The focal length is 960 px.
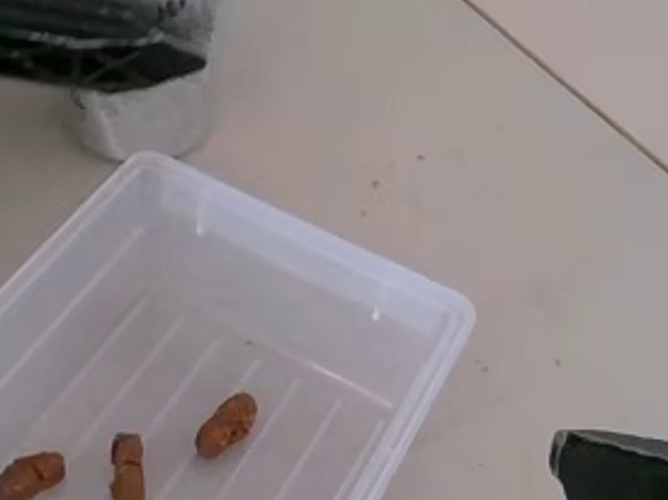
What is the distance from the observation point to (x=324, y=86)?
0.372m

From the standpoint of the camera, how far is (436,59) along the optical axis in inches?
15.57

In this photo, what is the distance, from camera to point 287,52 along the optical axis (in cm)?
38.1

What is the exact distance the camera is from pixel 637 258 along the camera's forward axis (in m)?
0.342

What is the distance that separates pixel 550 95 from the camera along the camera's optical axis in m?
0.394

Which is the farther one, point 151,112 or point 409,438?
point 151,112

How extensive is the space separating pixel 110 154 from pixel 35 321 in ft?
0.321

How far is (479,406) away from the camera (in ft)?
0.957

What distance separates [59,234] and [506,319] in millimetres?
147

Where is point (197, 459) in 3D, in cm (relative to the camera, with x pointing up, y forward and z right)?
(-5.8, 25.8, -3.7)

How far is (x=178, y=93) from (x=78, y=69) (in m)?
0.046

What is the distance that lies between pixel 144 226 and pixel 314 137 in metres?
0.098

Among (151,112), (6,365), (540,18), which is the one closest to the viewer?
(6,365)

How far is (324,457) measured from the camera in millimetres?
266

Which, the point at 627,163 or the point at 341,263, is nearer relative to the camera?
the point at 341,263

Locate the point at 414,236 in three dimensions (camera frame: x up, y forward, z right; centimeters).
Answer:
(0.4, 33.1, 2.6)

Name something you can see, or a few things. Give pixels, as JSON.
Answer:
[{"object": "clear box", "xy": [319, 234]}]

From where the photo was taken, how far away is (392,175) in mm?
347
